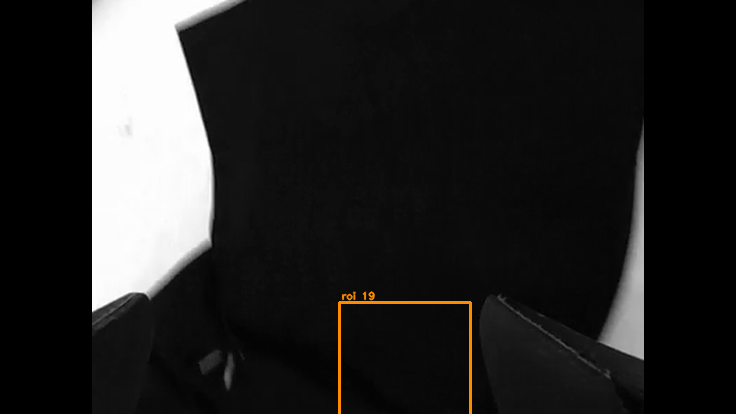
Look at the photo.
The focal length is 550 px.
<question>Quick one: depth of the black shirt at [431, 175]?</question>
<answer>33.3 cm, roughly.</answer>
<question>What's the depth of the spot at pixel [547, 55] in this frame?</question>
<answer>Somewhere near 31.5 cm.</answer>
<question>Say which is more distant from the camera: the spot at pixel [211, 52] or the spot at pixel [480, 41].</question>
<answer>The spot at pixel [211, 52] is the more distant one.</answer>
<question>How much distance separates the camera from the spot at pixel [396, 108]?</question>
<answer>It's about 33.9 cm away.</answer>
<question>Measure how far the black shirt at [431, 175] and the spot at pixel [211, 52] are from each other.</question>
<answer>About 17.8 cm, straight-line.</answer>
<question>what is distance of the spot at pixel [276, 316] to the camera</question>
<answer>I'd estimate 35.3 cm.</answer>
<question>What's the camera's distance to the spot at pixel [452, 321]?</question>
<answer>Roughly 32.8 cm from the viewpoint.</answer>
